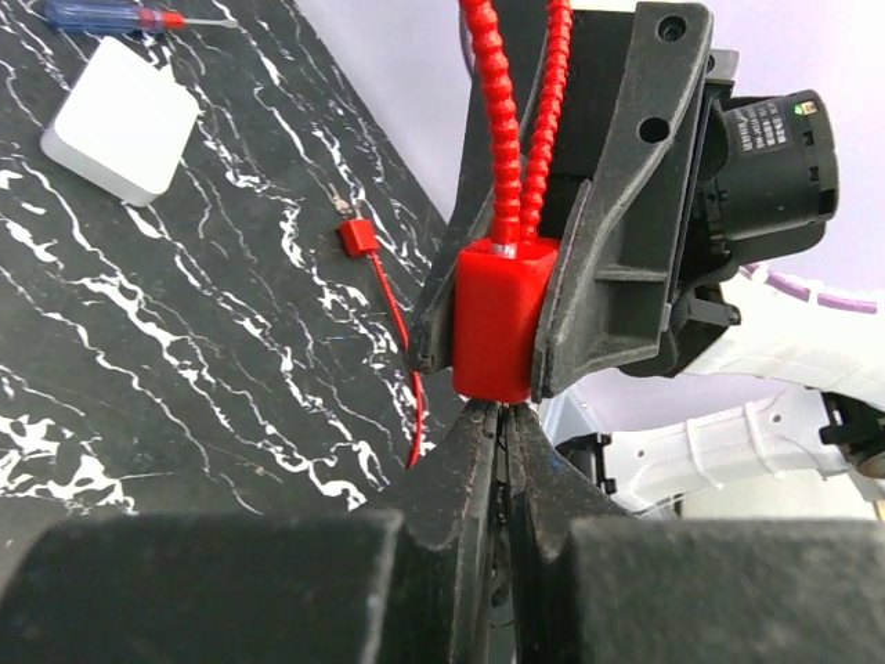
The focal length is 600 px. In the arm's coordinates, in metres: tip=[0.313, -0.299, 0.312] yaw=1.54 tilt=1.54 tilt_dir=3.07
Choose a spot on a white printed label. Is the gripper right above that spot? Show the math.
White printed label: pixel (764, 127)
Going straight down, the gripper lands at: (499, 408)
Offset right in the image ≈ 0.069 m
Offset up in the image ≈ 0.135 m
Image right, in the arm's axes = (cos(yaw), sin(yaw)) = (cos(1.54), sin(1.54)) = (0.031, 1.000)
Image up, in the arm's axes = (-sin(yaw), cos(yaw)) = (-1.000, 0.031)
Move = offset right × image right + offset up × image up = 0.069 × (0.031, 1.000) + 0.135 × (-1.000, 0.031) = (-0.133, 0.073) m
Target = tip + move = (0.313, -0.299) + (-0.133, 0.073) = (0.180, -0.226) m
Distance to move = √((-0.133)² + 0.073²) = 0.152 m
Lined up (within 0.02 m)? 0.152 ≥ 0.02, so no
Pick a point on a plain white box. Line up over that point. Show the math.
Plain white box: pixel (120, 121)
Going straight down, the gripper lands at: (499, 408)
Offset right in the image ≈ -0.067 m
Offset up in the image ≈ 0.276 m
Image right, in the arm's axes = (cos(yaw), sin(yaw)) = (cos(1.54), sin(1.54)) = (0.031, 1.000)
Image up, in the arm's axes = (-sin(yaw), cos(yaw)) = (-1.000, 0.031)
Move = offset right × image right + offset up × image up = -0.067 × (0.031, 1.000) + 0.276 × (-1.000, 0.031) = (-0.278, -0.058) m
Target = tip + move = (0.313, -0.299) + (-0.278, -0.058) = (0.035, -0.357) m
Distance to move = √((-0.278)² + (-0.058)²) = 0.284 m
Already lined up (within 0.02 m)? 0.284 ≥ 0.02, so no
